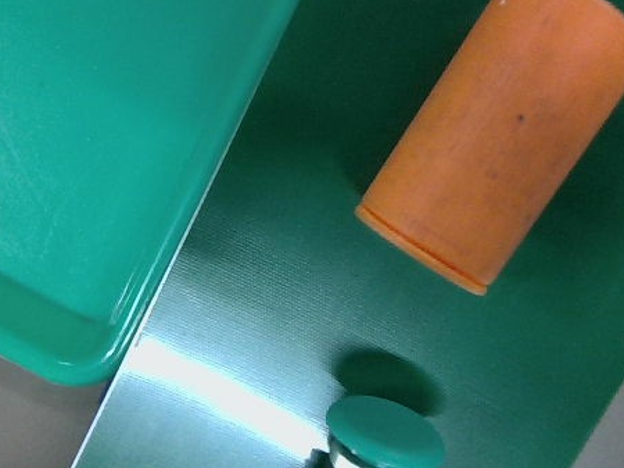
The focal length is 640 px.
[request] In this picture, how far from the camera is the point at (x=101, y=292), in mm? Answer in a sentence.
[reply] Measured from the camera, the point at (x=101, y=292) is 288 millimeters away.
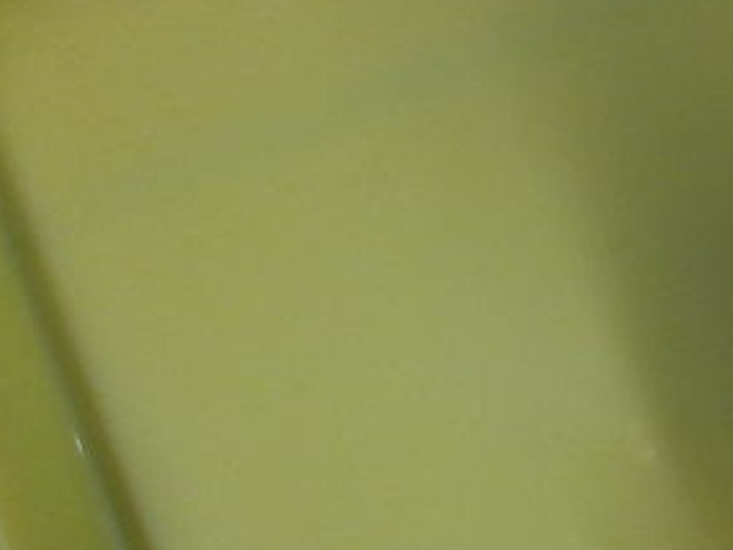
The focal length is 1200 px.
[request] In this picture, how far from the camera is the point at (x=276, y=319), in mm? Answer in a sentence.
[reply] Measured from the camera, the point at (x=276, y=319) is 254 millimeters away.
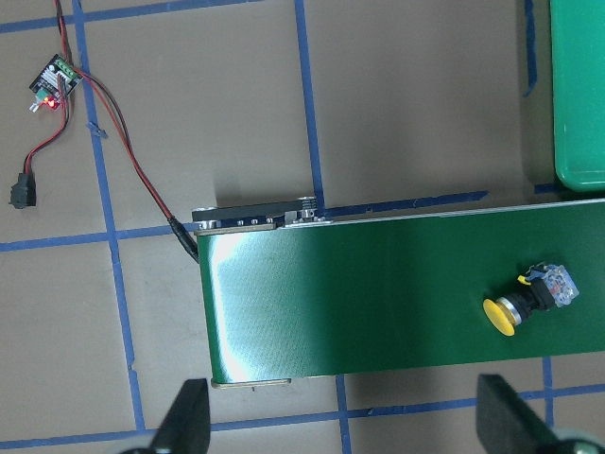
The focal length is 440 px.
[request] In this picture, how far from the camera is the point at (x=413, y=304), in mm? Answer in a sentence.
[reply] Measured from the camera, the point at (x=413, y=304) is 425 millimeters away.
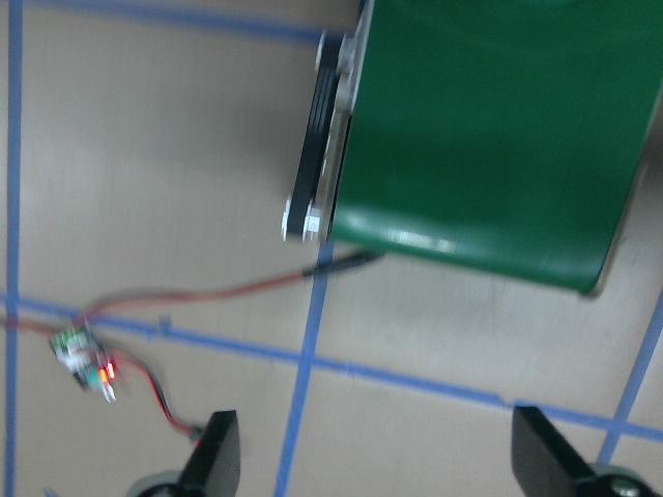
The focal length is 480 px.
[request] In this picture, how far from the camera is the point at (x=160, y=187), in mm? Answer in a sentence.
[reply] Measured from the camera, the point at (x=160, y=187) is 338 millimeters away.
